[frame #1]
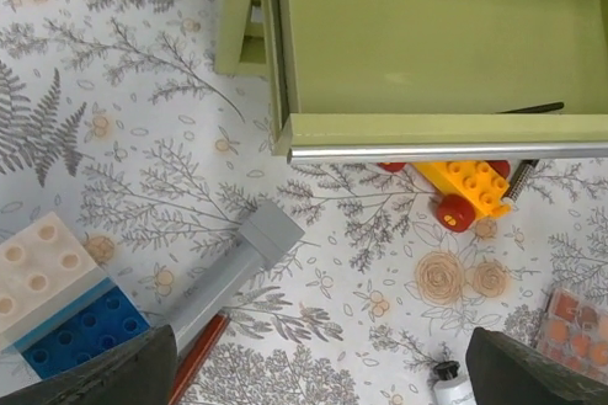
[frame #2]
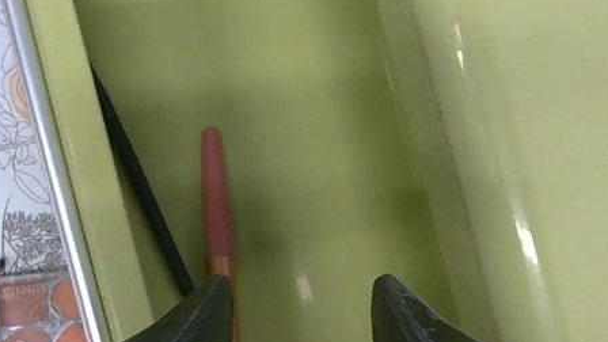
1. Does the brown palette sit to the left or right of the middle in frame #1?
Right.
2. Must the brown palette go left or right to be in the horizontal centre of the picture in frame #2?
Right.
